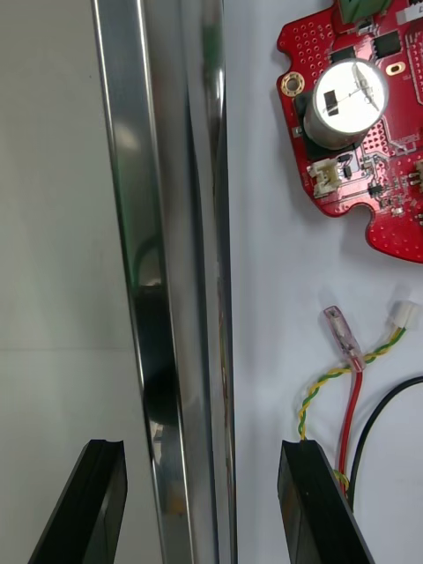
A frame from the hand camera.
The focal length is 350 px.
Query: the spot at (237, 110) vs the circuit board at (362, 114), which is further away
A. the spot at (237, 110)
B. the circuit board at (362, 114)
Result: A
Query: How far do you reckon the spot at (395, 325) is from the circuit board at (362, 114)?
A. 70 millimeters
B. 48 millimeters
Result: A
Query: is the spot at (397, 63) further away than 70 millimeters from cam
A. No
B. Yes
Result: B
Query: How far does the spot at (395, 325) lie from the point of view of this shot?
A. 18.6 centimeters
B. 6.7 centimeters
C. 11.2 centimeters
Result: C
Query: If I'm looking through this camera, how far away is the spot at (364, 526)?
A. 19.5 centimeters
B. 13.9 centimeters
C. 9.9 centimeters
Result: B
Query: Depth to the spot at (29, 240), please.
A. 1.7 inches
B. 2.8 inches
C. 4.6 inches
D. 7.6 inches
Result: C
